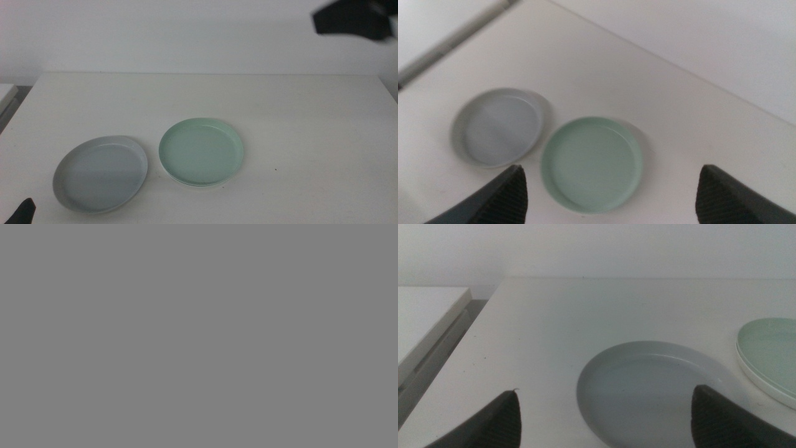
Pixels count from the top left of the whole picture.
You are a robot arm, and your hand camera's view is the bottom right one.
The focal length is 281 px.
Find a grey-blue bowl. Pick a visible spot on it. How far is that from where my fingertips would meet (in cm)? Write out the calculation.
Where the fingertips would meet: pixel (608, 404), depth ≈ 11.9 cm
Grey-blue bowl: pixel (653, 386), depth ≈ 33.1 cm
Ahead = object depth - fingertip depth = 33.1 - 11.9 = 21.2 cm
Right of the fingertips ≈ 5.9 cm
Down from the fingertips ≈ 2.9 cm
Total distance = √(ahead² + right² + down²) = √(21.2² + 5.9² + 2.9²) = 22.2 cm
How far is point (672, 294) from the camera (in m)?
0.54
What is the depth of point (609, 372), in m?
0.35
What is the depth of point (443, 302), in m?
0.50
